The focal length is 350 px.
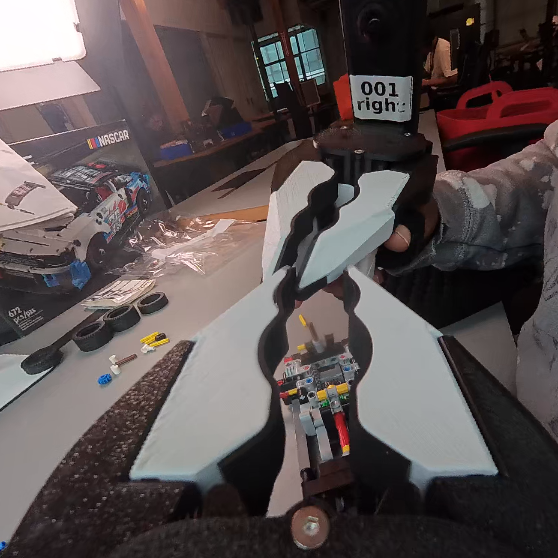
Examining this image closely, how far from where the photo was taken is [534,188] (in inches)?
10.92

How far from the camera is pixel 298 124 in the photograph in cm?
377.2

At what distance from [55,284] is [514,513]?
73.8 centimetres

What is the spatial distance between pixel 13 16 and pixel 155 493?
822mm

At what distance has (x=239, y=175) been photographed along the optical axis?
1.313 meters

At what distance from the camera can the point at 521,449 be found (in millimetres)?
58

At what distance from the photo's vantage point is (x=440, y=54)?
11.078 ft

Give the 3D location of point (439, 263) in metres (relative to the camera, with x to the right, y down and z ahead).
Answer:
(0.147, -0.013, 0.298)

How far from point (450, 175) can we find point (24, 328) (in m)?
0.669

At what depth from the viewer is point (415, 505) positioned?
53mm

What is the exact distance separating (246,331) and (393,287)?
306 millimetres

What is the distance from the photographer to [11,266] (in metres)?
0.609

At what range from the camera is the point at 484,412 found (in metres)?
0.067

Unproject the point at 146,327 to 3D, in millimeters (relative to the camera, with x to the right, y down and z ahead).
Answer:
(-182, 72, 518)

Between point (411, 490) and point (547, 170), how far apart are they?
0.334m

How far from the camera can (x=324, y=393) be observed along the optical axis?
25.5 centimetres

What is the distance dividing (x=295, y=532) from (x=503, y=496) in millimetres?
36

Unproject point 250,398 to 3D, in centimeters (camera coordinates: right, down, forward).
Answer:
(-0.6, 2.7, 7.7)
